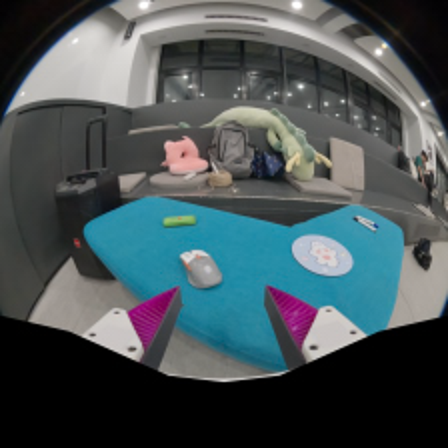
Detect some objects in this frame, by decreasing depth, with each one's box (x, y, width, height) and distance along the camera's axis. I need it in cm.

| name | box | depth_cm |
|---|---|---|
| gray seat cushion | [330, 138, 34, 52] | 128.1 |
| pink plush pillow | [162, 136, 46, 38] | 127.4 |
| dark blue bag | [252, 148, 32, 30] | 123.2 |
| gray backpack | [208, 120, 46, 58] | 118.1 |
| gray seat cushion | [284, 174, 68, 26] | 110.5 |
| gray seat cushion | [150, 172, 58, 18] | 110.1 |
| green dragon plush toy | [202, 106, 130, 74] | 106.0 |
| gray seat cushion | [118, 172, 28, 20] | 105.2 |
| beige woven basket | [208, 170, 24, 16] | 103.9 |
| blue and white marker | [354, 216, 26, 16] | 61.9 |
| green cylindrical object | [164, 216, 32, 12] | 57.4 |
| black suitcase | [56, 116, 66, 164] | 56.2 |
| round blue mouse pad | [292, 234, 62, 42] | 43.7 |
| gray computer mouse | [180, 250, 42, 38] | 34.6 |

